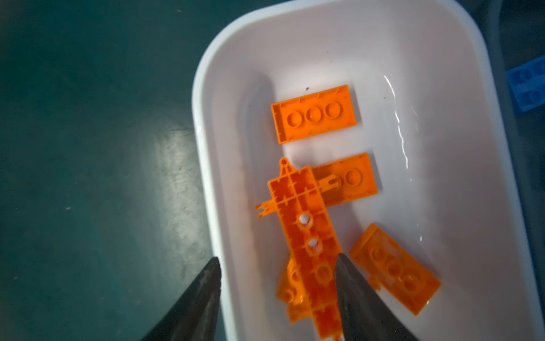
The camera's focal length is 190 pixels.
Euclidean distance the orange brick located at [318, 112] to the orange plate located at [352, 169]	5.1 centimeters
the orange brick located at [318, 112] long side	6.4 centimeters
